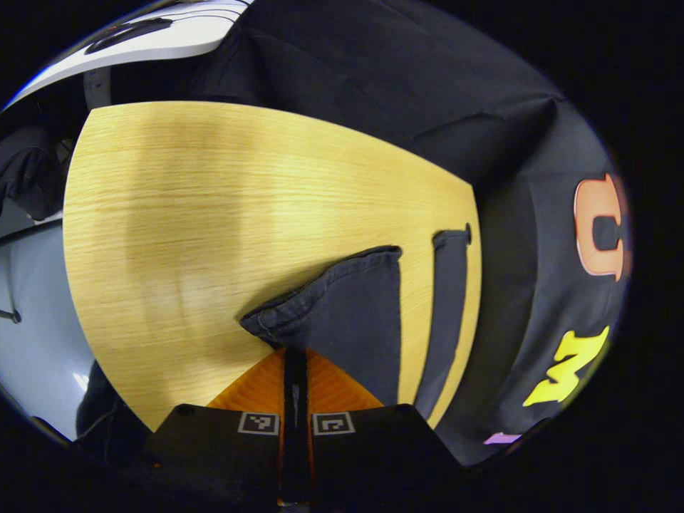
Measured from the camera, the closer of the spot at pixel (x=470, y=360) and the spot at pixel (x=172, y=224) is the spot at pixel (x=172, y=224).
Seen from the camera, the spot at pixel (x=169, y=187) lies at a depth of 4 inches.
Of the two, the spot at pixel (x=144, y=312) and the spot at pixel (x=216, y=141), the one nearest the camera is the spot at pixel (x=144, y=312).
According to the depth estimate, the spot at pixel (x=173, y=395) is 4 inches from the camera.
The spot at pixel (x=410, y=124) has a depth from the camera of 23 inches.
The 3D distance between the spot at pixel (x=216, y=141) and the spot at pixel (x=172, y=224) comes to 3 inches.
